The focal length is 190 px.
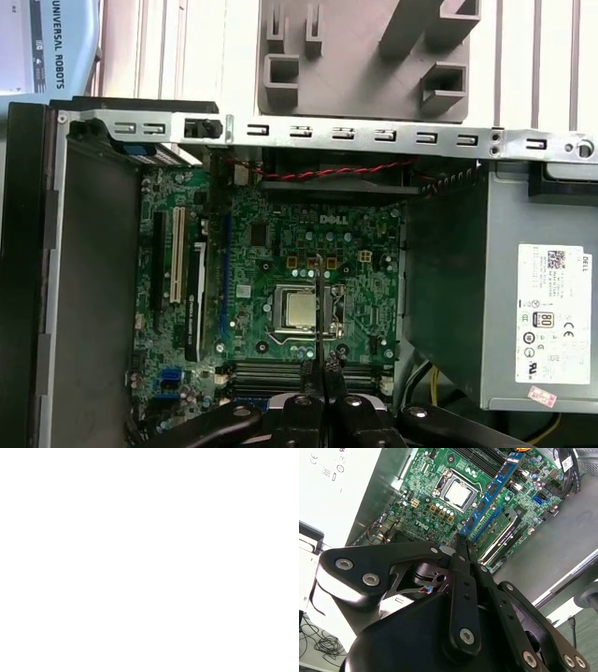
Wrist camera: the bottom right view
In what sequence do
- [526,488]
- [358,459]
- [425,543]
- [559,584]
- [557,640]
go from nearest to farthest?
[557,640], [425,543], [358,459], [559,584], [526,488]

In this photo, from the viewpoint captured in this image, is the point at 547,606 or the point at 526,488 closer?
the point at 547,606

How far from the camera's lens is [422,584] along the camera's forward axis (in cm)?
11.2

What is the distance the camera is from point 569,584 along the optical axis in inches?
8.32

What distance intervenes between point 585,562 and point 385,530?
0.952ft

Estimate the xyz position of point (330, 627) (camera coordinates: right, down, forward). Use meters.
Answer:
(-0.050, 0.029, 0.077)

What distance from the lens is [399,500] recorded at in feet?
1.060

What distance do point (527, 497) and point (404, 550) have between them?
0.282m

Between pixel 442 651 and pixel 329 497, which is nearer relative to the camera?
pixel 442 651

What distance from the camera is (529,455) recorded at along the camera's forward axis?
0.913 ft

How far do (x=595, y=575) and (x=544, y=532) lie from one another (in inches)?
5.15

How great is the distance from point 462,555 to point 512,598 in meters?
0.047

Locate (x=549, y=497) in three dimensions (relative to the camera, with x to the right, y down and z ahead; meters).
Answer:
(0.170, -0.103, 0.308)

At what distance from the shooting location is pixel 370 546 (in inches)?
3.51

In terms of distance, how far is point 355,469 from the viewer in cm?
16.8

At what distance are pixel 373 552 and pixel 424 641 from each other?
4.8 cm

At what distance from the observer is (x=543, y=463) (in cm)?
28.2

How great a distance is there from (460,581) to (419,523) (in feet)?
0.885

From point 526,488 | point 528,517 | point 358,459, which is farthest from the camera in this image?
point 528,517

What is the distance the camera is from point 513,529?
0.883ft

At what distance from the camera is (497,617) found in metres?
0.082

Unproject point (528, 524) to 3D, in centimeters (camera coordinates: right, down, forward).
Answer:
(14.5, -6.2, 33.4)

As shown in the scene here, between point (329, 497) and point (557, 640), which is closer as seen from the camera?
point (557, 640)
